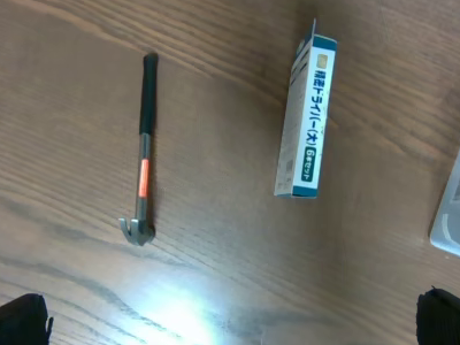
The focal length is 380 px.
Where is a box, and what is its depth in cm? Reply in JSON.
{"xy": [312, 76], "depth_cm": 30.5}
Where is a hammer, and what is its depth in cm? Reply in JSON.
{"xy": [137, 232], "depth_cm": 32.5}
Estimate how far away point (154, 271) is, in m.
0.364
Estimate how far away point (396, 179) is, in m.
0.379
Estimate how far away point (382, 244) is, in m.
0.373
